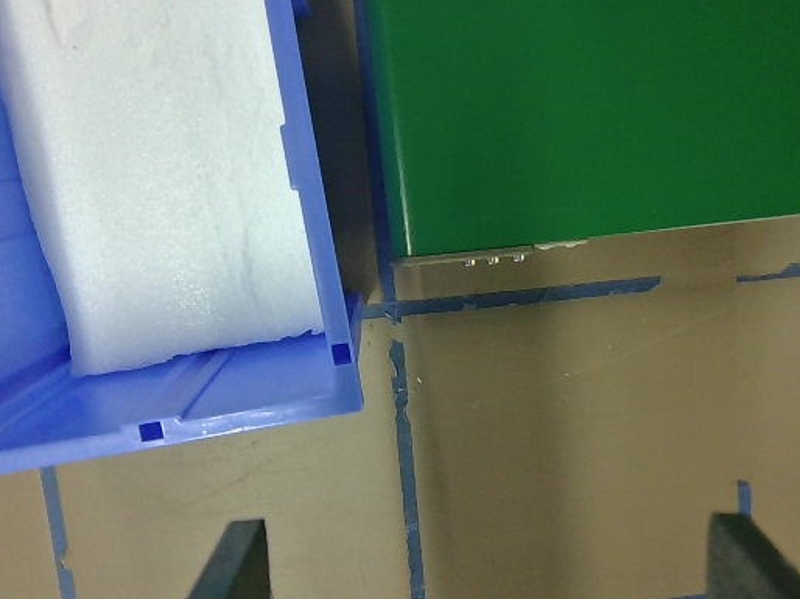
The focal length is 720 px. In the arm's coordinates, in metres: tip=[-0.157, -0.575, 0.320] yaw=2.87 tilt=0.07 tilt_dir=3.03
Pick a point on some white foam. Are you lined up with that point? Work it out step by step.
White foam: at (129, 30)
Going straight down, the gripper lands at: (414, 311)
Error right in the image ≈ -0.162 m
Error up in the image ≈ 0.177 m
Image right, in the arm's axes = (cos(yaw), sin(yaw)) = (cos(2.87), sin(2.87)) = (-0.963, 0.268)
Image up, in the arm's axes = (-sin(yaw), cos(yaw)) = (-0.268, -0.963)
Move = error right × image right + error up × image up = -0.162 × (-0.963, 0.268) + 0.177 × (-0.268, -0.963) = (0.109, -0.214) m
New position = tip + move = (-0.157, -0.575) + (0.109, -0.214) = (-0.048, -0.789) m
Distance to move = √(0.109² + (-0.214)²) = 0.240 m
Lined up (within 0.02 m)? 0.240 ≥ 0.02, so no
